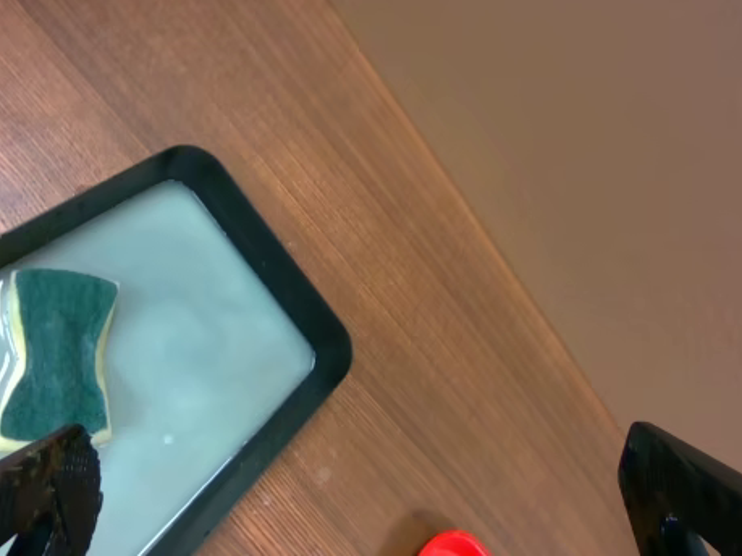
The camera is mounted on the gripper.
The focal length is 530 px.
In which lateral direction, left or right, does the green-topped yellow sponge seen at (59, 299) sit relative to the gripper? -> From what I can see, left.
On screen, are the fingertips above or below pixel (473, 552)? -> The fingertips appear above pixel (473, 552) in the photo.
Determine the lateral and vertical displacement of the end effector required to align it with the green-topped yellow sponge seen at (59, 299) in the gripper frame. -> Move the gripper 15.7 cm to the left and 6.3 cm down.
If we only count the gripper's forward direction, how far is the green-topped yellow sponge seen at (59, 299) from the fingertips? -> Roughly 16.6 cm ahead of the tips.
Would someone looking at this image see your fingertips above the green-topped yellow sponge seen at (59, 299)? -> No.
